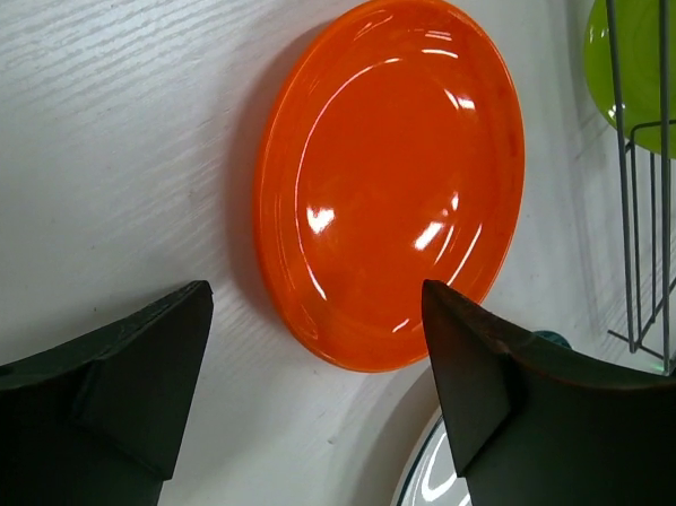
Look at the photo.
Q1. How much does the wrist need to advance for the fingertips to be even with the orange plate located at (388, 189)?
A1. About 0.052 metres.

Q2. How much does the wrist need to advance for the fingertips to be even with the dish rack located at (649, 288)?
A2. About 0.145 metres.

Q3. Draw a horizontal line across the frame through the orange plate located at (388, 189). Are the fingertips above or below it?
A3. Below.

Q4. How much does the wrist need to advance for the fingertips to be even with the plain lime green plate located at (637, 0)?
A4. About 0.158 metres.

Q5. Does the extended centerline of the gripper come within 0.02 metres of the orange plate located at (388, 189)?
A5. No.

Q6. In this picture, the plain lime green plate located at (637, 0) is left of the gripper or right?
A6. Right.

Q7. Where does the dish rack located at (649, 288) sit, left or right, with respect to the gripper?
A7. Right.

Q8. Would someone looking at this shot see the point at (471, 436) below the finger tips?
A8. Yes.

